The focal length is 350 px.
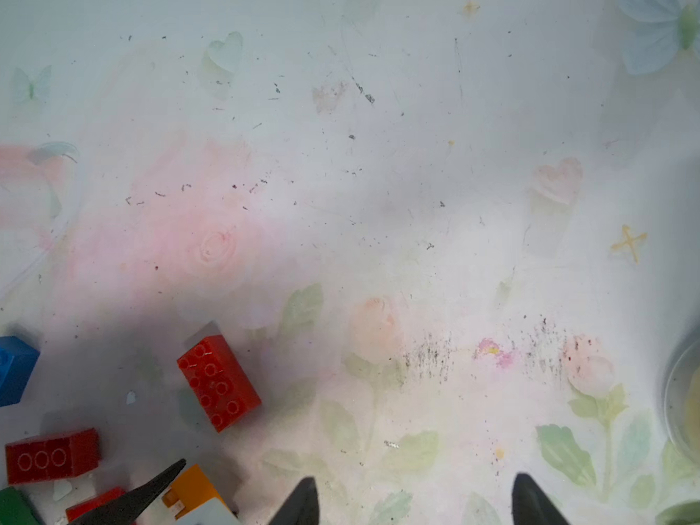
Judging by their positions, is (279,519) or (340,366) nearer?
(279,519)

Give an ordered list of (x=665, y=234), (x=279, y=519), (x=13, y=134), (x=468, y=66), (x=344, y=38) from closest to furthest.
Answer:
(x=279, y=519) < (x=665, y=234) < (x=468, y=66) < (x=344, y=38) < (x=13, y=134)

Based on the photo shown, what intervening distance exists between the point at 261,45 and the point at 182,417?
308 millimetres

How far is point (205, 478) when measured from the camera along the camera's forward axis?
0.952 feet

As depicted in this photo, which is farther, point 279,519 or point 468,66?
point 468,66

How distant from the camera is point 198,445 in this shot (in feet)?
1.028

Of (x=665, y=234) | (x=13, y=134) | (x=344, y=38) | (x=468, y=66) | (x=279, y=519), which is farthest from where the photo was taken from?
(x=13, y=134)

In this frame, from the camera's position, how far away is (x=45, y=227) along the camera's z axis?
1.252 ft

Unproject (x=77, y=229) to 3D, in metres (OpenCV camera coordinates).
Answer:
(-0.245, -0.026, 0.372)

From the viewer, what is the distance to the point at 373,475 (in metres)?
0.267

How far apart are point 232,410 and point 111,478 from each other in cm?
14.5

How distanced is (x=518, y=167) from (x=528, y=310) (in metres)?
0.104

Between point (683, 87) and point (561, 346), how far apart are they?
0.664ft

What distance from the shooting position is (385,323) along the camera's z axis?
278 millimetres

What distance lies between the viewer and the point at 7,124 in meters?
0.407

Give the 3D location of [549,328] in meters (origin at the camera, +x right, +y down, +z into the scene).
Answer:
(0.150, 0.046, 0.242)

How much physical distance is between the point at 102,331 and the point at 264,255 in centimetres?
16.5

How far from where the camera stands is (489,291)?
257mm

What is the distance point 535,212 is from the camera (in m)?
0.255

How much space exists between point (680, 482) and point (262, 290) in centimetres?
34.3

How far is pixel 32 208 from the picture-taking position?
38.8cm

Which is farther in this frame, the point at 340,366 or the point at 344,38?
the point at 344,38

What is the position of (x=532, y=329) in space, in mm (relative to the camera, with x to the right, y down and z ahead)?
(138, 47, 245)
